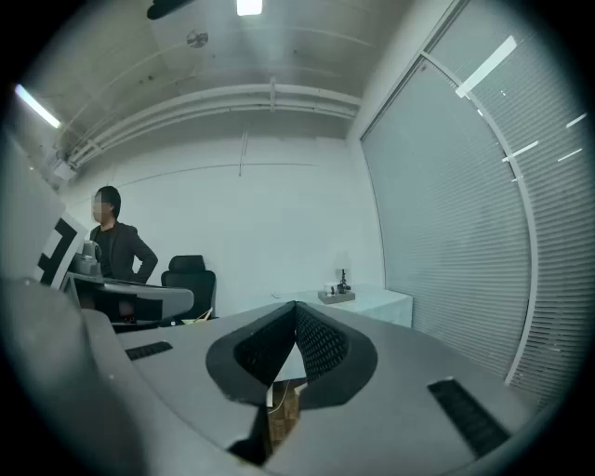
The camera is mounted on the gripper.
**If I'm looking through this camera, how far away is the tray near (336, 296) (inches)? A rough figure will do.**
~37 in

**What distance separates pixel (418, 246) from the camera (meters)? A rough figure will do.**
~0.80 m

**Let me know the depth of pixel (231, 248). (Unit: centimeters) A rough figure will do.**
~124 cm

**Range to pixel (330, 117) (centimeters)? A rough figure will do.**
~168 cm

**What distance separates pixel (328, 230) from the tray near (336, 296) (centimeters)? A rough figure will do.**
~68 cm

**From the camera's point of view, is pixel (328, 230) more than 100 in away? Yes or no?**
no

